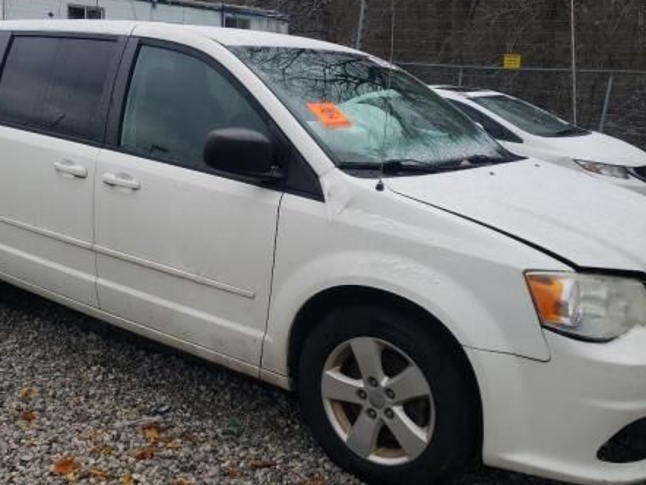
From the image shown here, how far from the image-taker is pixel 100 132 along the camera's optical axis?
3649 mm

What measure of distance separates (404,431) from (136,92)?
2.03 m

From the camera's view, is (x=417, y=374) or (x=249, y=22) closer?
(x=417, y=374)

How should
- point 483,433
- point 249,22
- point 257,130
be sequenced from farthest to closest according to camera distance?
point 249,22 → point 257,130 → point 483,433

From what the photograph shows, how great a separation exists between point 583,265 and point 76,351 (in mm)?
2815

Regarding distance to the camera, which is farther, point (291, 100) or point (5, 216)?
point (5, 216)

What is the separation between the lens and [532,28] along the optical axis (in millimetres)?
14021

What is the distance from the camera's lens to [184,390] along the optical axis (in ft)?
12.3

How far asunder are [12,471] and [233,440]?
914 mm

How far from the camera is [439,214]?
273cm

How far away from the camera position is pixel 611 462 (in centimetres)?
259

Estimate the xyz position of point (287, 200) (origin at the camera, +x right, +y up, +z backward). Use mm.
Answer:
(-146, 169, -3015)

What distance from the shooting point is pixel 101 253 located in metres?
3.64

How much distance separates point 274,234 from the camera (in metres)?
3.04

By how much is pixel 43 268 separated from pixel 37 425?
37.9 inches

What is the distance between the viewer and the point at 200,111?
3381 millimetres

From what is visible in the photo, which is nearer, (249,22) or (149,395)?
(149,395)

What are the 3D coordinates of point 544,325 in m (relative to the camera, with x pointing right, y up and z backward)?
(0.73, -0.27, -2.50)

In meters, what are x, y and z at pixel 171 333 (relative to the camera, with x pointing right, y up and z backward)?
(-0.71, -0.43, -3.47)

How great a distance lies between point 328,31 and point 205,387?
14.6 metres

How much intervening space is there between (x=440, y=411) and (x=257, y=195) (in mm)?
1132

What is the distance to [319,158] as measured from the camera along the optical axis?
9.81 ft

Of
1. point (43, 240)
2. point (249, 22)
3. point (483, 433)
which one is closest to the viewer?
point (483, 433)
